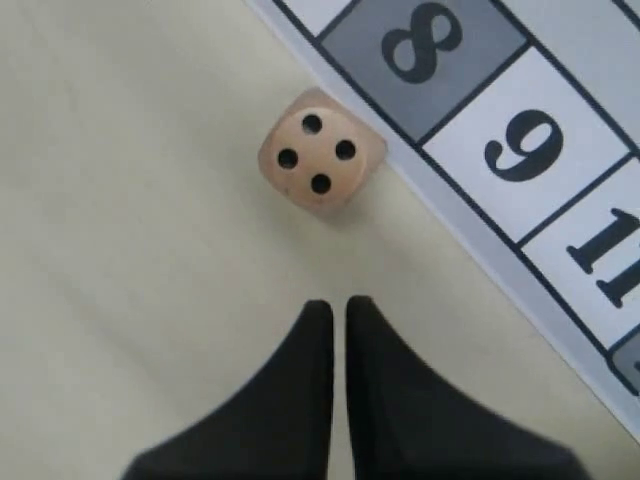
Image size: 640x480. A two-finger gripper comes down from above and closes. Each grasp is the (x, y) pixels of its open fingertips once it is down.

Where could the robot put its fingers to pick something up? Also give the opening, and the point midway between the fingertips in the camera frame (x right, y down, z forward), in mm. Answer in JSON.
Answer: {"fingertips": [[259, 98], [388, 205]], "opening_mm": 53, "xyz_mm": [2, -22, 156]}

